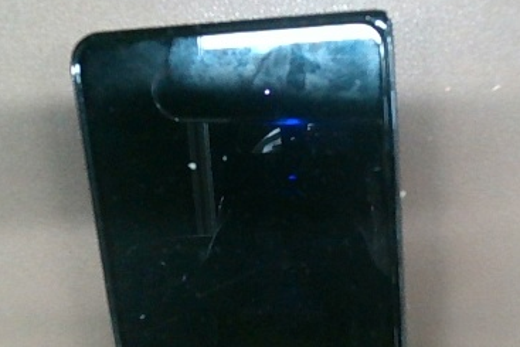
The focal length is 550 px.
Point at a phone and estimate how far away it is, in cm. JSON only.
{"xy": [241, 142], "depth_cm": 12.0}
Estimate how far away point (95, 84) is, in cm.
11.8
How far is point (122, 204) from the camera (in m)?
0.124
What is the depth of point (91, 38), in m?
0.118
